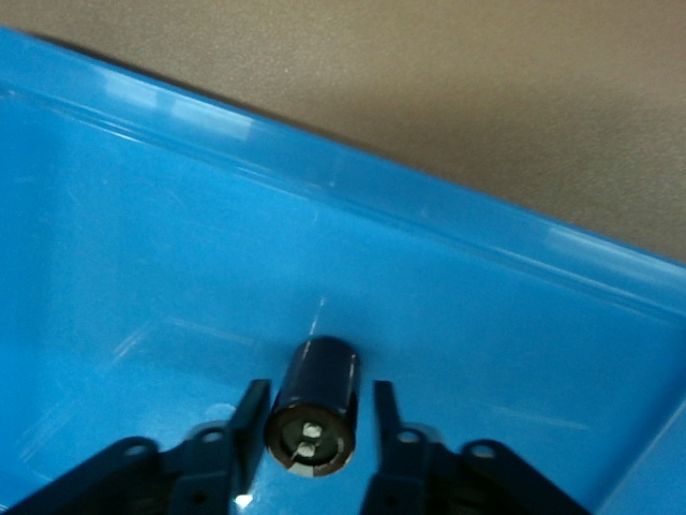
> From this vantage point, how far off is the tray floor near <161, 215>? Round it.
15 cm.
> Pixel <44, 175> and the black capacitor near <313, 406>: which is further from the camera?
Pixel <44, 175>.
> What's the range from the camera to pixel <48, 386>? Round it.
19 cm.
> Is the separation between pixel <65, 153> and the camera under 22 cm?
Yes.
